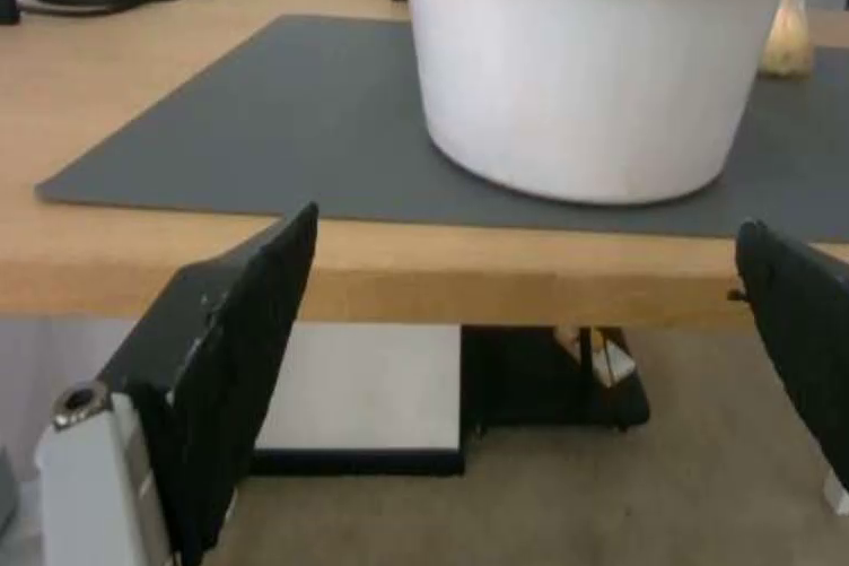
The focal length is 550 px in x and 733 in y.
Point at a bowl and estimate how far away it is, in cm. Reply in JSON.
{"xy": [603, 58], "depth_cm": 25.3}
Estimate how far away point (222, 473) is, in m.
0.091
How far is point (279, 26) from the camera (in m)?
0.583
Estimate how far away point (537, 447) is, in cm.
126.1
